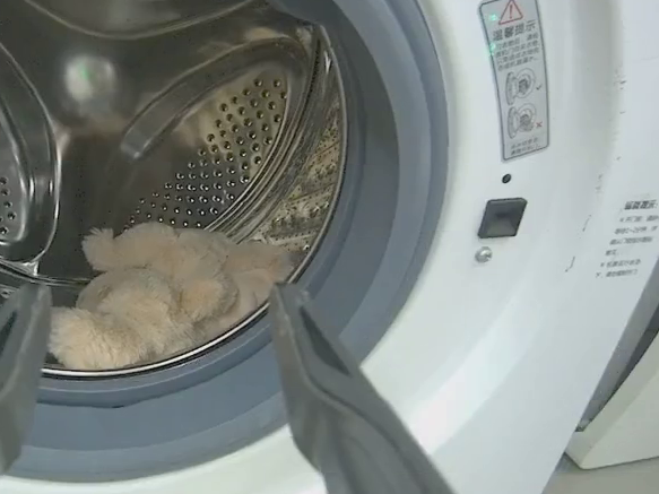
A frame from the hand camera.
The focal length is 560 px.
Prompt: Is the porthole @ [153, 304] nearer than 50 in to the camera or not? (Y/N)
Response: Y

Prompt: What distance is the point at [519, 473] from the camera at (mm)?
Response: about 428 mm

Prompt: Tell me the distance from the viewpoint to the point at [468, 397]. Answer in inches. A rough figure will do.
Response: about 15 in

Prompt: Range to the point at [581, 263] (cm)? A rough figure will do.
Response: about 34 cm

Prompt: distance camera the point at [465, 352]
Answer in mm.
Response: about 375 mm

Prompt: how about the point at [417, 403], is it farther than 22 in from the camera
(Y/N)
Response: N

